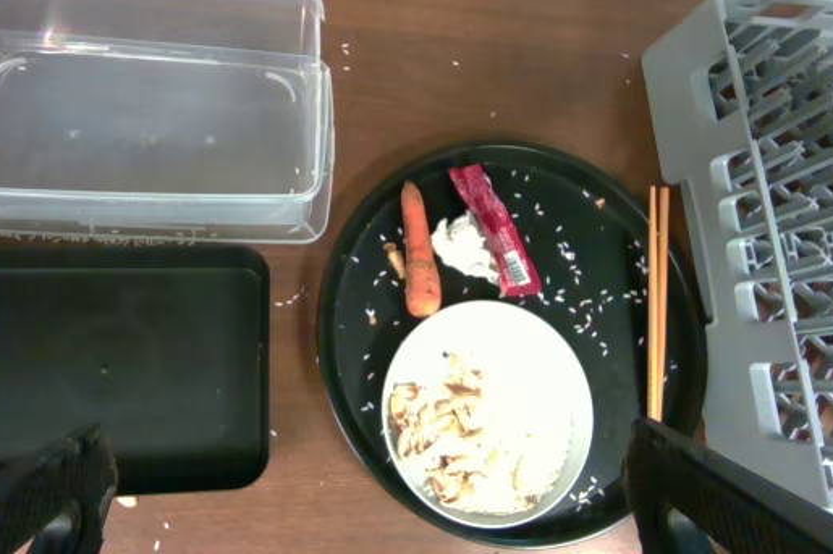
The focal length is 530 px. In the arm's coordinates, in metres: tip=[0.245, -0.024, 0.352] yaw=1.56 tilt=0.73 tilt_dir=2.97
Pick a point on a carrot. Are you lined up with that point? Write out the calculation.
Carrot: pixel (424, 278)
Where the gripper would land, going straight down: (307, 413)
Gap right in the image ≈ 0.095 m
Gap up in the image ≈ 0.114 m
Image right, in the arm's axes = (cos(yaw), sin(yaw)) = (cos(1.56), sin(1.56)) = (0.011, 1.000)
Image up, in the arm's axes = (-sin(yaw), cos(yaw)) = (-1.000, 0.011)
Move = gap right × image right + gap up × image up = 0.095 × (0.011, 1.000) + 0.114 × (-1.000, 0.011) = (-0.113, 0.096) m
Target = tip + move = (0.245, -0.024) + (-0.113, 0.096) = (0.132, 0.072) m
Length of the move = √((-0.113)² + 0.096²) = 0.148 m
Lined up (within 0.02 m)? 0.148 ≥ 0.02, so no
